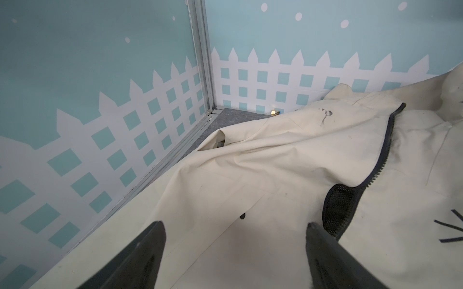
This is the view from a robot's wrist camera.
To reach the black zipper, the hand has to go right.
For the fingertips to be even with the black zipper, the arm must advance 11.0 cm.
